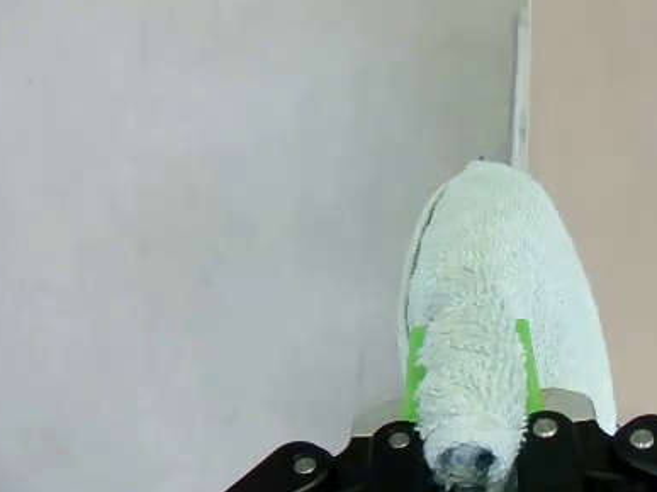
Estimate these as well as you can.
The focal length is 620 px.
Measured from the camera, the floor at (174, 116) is 1.4 m away.
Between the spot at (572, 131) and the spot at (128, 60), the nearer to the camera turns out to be the spot at (572, 131).
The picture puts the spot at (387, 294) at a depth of 1.4 m.
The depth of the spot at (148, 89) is 1.4 m.
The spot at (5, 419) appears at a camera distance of 1.6 m.
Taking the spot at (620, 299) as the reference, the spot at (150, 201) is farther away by 0.9 m.
